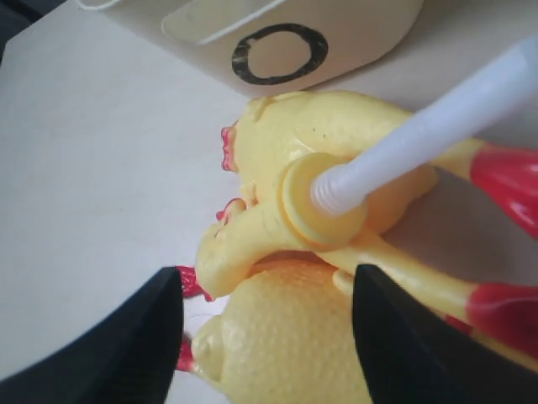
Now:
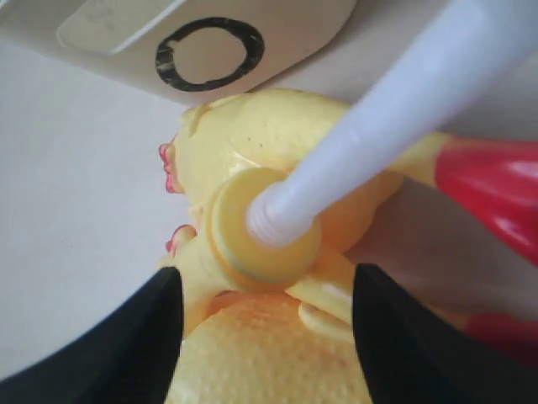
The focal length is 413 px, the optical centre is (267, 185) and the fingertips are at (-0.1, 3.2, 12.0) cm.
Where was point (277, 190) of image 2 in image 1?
[341, 170]
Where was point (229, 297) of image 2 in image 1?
[271, 264]
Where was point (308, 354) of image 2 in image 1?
[339, 310]
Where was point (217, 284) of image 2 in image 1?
[275, 241]
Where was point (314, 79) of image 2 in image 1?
[367, 85]
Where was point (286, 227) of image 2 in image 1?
[345, 199]
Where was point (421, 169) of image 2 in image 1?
[459, 165]
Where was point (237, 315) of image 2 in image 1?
[280, 275]
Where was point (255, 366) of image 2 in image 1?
[295, 314]
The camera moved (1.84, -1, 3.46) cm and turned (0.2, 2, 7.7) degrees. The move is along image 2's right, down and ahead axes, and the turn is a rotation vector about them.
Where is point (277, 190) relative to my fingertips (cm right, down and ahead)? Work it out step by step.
Same point in image 1: (341, 170)
Lens distortion: small
With the camera's turn undone = (341, 170) rotated by (-0.2, -2, -7.7) degrees = (324, 163)
Parallax in x = 324 - 277 = 47 px
Pixels from centre = 324 - 267 = 57 px
Depth = (focal length * move right - pixels from centre * move ahead) / parallax = (413 * 1.84 - 57 * 3.46) / 47 = (759.92 - 197.22) / 47 = 562.7 / 47 = 12.0 cm
Right of the camera = (x - centre x) * depth / focal length = (277 - 267) * 12.0 / 413 = 0.3 cm
Down from the camera = (y - centre y) * depth / focal length = (190 - 185) * 12.0 / 413 = 0.1 cm
Offset = (right, down, depth) - fingertips = (0.3, 0.1, 12.0) - (-0.1, 3.2, 12.0) = (0.4, -3.1, 0.0) cm
Between the fingers? no
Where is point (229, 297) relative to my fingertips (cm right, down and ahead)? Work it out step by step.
Same point in image 1: (271, 264)
Lens distortion: small
With the camera's turn undone = (271, 264) rotated by (-0.2, -2, -7.7) degrees = (267, 265)
Parallax in x = 267 - 229 = 38 px
Pixels from centre = 267 - 267 = 0 px
Depth = (focal length * move right - pixels from centre * move ahead) / parallax = (413 * 1.84 - 0 * 3.46) / 38 = (759.92 - 0) / 38 = 759.92 / 38 = 20.0 cm
Right of the camera = (x - centre x) * depth / focal length = (229 - 267) * 20.0 / 413 = -1.8 cm
Down from the camera = (y - centre y) * depth / focal length = (297 - 185) * 20.0 / 413 = 5.4 cm
Offset = (right, down, depth) - fingertips = (-1.8, 5.4, 20.0) - (-0.1, 3.2, 12.0) = (-1.7, 2.2, 8.0) cm
Between the fingers? no
